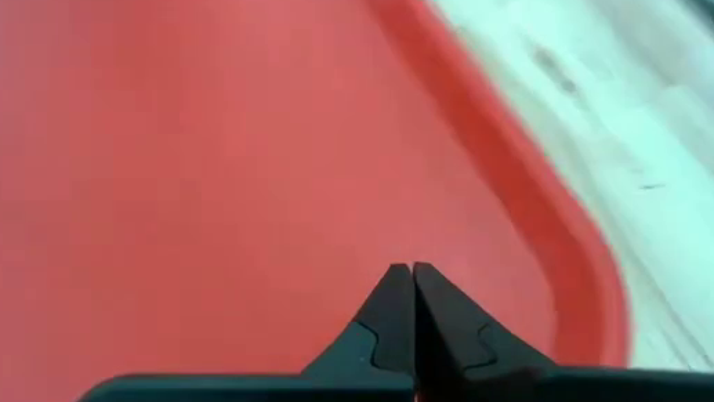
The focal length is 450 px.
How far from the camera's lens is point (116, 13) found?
10.68 inches

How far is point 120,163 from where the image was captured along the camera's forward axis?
230 millimetres

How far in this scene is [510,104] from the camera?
229 mm

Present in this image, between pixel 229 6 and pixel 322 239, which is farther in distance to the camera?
pixel 229 6

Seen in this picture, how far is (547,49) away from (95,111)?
0.246 metres

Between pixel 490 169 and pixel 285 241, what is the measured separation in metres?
0.101

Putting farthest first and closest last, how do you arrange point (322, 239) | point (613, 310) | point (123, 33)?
point (123, 33) > point (322, 239) > point (613, 310)

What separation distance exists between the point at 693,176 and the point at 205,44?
260 millimetres

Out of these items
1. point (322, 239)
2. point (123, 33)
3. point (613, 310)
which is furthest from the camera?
point (123, 33)

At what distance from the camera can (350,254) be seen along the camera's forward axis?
0.662ft

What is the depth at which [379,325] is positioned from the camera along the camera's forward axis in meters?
0.071

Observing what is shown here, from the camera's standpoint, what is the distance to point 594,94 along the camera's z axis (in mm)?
227

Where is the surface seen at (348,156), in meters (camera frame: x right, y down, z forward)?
(-0.004, -0.022, 0.222)

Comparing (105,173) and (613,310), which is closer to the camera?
(613,310)

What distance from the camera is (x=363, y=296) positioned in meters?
0.194

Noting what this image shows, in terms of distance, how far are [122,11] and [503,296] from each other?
0.881 ft

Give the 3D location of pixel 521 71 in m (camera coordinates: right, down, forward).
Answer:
(0.087, -0.068, 0.237)

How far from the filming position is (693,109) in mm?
219

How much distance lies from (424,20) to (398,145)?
0.267ft

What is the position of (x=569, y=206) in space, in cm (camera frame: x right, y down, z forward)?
(9.3, 0.2, 19.6)

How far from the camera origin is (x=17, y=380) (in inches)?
7.49

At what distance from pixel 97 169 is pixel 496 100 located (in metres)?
0.206

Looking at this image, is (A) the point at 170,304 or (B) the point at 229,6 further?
(B) the point at 229,6
